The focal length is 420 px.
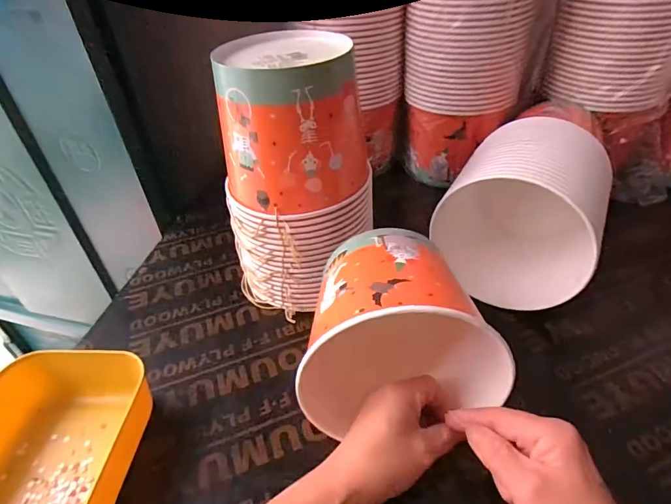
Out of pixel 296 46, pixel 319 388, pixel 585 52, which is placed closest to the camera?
pixel 319 388

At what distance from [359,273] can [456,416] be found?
0.14m

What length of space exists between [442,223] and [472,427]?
0.32 meters

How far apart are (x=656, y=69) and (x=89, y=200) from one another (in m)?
0.88

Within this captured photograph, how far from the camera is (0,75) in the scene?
607mm

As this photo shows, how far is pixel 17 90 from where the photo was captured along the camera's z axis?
2.038 ft

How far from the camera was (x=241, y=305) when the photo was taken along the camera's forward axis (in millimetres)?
514

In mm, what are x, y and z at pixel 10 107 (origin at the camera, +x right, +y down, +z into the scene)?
(-491, -219, 632)

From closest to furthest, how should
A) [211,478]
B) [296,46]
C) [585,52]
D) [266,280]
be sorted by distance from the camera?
[211,478] < [296,46] < [266,280] < [585,52]

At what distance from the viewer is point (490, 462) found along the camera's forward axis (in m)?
0.29

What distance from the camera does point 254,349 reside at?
464 millimetres

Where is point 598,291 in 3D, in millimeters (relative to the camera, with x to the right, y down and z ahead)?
(309, 46, 491)

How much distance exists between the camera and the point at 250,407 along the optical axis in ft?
1.34

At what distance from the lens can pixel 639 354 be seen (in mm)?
425

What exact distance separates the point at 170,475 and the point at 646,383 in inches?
17.66

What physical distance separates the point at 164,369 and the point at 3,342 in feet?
3.57

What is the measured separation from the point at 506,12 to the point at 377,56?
0.18m

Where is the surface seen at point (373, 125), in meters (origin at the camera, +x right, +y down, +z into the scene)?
(0.060, -0.202, 0.664)

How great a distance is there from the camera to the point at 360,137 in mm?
421

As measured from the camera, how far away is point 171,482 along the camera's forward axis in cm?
35.9

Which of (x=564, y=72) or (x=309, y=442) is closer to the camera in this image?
(x=309, y=442)

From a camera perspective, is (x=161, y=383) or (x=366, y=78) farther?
(x=366, y=78)
